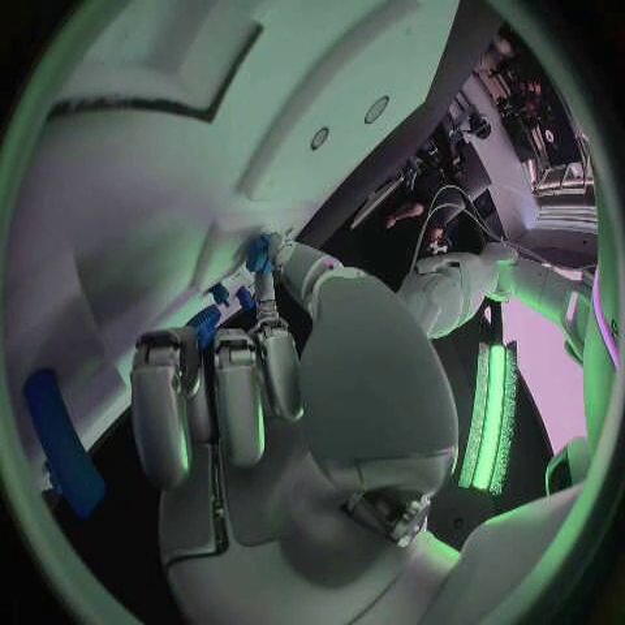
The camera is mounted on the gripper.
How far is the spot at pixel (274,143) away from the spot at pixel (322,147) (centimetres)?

about 4 cm

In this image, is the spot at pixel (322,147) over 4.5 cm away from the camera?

yes

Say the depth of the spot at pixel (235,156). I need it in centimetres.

about 6 cm

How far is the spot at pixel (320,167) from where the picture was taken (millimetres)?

about 110 mm

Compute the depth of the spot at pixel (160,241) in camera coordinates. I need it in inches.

about 2 in

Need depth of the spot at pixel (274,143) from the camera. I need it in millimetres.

about 64 mm

